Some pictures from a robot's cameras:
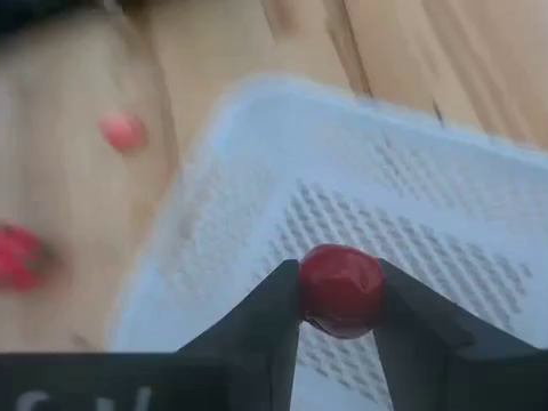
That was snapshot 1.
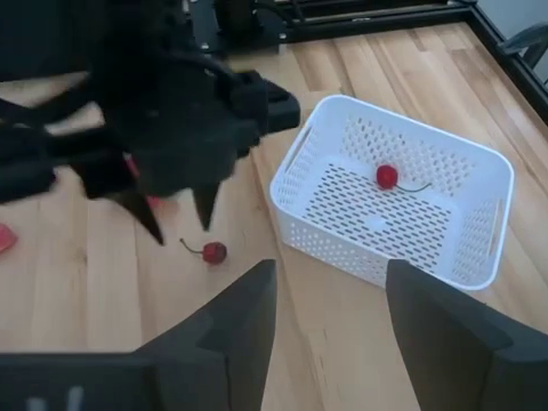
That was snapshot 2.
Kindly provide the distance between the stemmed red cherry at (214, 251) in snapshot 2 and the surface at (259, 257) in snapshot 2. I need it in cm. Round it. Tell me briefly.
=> Best guess: 5 centimeters.
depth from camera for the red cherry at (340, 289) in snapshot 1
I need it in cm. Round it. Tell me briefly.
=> 9 centimeters or so.
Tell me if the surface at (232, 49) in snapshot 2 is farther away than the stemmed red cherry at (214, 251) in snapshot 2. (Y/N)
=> Y
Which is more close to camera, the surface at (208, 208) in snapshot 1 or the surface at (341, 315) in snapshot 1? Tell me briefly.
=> The surface at (341, 315) in snapshot 1, I think.
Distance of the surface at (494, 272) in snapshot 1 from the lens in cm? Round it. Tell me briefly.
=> Around 20 centimeters.
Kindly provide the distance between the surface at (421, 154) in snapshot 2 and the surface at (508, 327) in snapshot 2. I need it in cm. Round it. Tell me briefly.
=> They're about 33 centimeters apart.
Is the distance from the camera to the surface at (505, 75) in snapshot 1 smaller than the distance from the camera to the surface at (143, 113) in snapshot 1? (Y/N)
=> Y
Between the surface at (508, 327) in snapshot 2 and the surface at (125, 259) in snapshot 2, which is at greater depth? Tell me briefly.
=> The surface at (125, 259) in snapshot 2 is farther.
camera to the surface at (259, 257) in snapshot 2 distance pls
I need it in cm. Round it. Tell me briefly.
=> The camera is 37 centimeters from the surface at (259, 257) in snapshot 2.
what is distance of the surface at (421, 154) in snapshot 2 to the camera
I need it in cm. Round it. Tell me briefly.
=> I'd say 37 centimeters.
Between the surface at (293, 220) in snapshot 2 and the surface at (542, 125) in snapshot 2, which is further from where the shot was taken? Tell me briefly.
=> the surface at (542, 125) in snapshot 2
